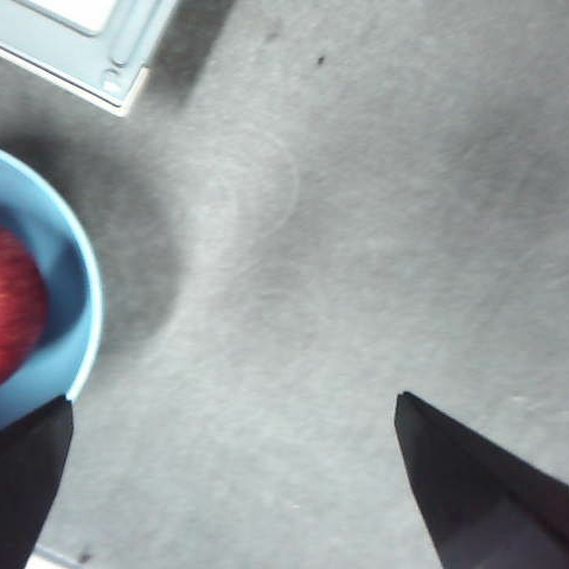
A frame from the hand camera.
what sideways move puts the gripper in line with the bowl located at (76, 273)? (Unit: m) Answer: 0.069 m left
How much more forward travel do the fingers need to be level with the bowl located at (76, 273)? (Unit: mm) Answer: 114 mm
